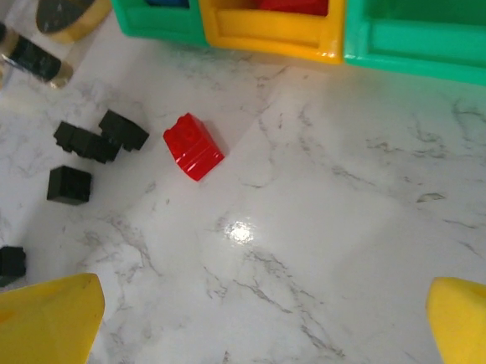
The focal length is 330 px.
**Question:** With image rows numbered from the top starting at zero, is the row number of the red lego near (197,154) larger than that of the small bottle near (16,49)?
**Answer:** Yes.

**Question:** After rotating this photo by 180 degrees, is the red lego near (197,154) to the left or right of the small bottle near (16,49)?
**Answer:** Left.

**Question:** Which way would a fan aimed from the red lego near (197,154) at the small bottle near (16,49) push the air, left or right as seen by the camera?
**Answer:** Left.

